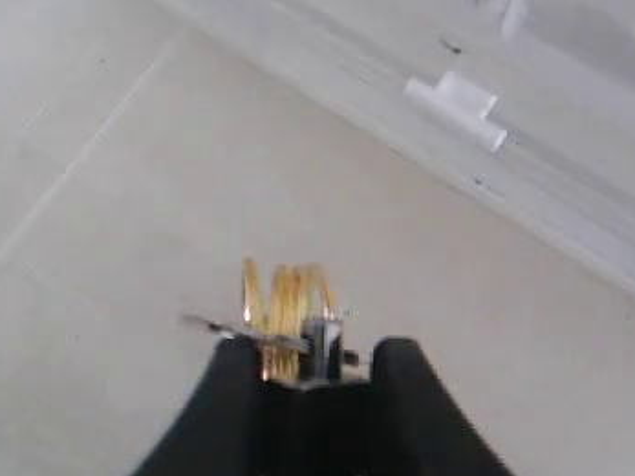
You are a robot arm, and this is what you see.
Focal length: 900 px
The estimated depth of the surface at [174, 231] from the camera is 0.338 meters.
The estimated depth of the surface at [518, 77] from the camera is 0.226 meters.
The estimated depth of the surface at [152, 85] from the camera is 0.355 meters.
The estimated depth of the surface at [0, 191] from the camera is 0.342 meters.
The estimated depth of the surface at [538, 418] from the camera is 0.320 meters.
